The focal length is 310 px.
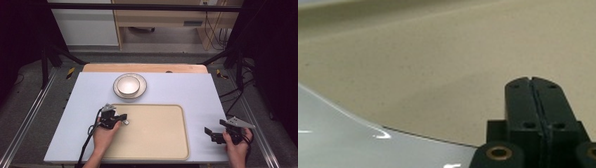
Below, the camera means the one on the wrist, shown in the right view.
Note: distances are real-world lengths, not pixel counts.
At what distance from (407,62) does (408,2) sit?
0.099 feet

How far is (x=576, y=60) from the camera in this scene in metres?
0.156

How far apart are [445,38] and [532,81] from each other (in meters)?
0.057

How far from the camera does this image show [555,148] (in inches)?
2.89

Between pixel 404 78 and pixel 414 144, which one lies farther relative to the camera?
pixel 404 78

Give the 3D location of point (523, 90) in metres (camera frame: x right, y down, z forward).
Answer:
(0.025, 0.002, 0.096)

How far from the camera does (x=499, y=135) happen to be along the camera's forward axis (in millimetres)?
85

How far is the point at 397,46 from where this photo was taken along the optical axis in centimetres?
14.3

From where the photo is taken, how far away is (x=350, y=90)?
12.9 centimetres

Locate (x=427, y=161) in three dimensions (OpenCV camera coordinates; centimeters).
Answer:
(-0.5, 2.2, 9.0)

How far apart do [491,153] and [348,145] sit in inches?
1.72

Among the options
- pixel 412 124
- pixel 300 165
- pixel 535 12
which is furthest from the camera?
pixel 535 12

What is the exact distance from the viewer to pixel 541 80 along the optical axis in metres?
0.106

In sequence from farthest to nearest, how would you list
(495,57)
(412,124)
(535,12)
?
(535,12)
(495,57)
(412,124)

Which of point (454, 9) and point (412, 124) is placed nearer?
point (412, 124)

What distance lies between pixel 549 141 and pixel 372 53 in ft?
0.299

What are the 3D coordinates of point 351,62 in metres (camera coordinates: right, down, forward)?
(-0.039, -0.009, 0.136)

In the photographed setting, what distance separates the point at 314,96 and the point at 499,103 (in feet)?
0.237

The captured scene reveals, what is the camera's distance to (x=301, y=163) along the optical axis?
90 millimetres

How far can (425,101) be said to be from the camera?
130mm

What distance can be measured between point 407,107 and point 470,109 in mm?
26

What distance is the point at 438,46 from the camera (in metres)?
0.147

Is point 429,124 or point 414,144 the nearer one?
point 414,144
